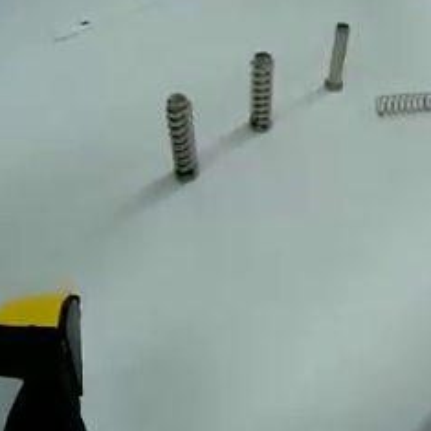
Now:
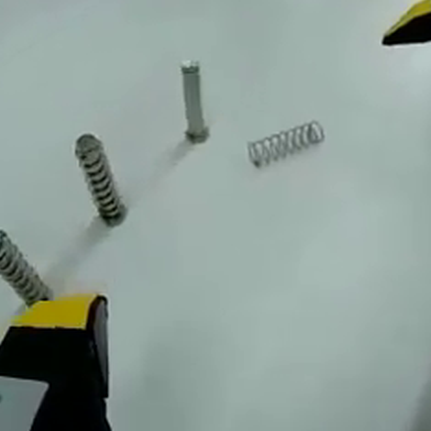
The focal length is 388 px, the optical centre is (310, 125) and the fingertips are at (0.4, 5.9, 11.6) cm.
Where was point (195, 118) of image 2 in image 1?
[336, 70]
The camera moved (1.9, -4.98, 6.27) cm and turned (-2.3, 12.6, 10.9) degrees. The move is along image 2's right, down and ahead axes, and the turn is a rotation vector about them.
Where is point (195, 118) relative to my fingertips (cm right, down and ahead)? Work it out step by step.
Match in image 1: (336, 70)
Lens distortion: small
Corrected for the turn = (336, 70) rotated by (2.3, -12.6, -10.9) degrees = (238, 57)
Shift in y = 57 - 118 = -61 px
Pixels from centre = 57 - 125 = -68 px
Depth = (focal length * move down - pixels from centre * move ahead) / shift = (388 * (-4.98) - (-68) * 6.27) / (-61) = (-1932.24 - (-426.36)) / (-61) = -1505.88 / (-61) = 24.7 cm
Right of the camera: about -7.5 cm
Down from the camera: about -0.5 cm
From the fingertips = (right, down, depth) - fingertips = (-7.5, -0.5, 24.7) - (0.4, 5.9, 11.6) = (-7.9, -6.4, 13.1) cm
Would the fingertips close on that exact spot? no
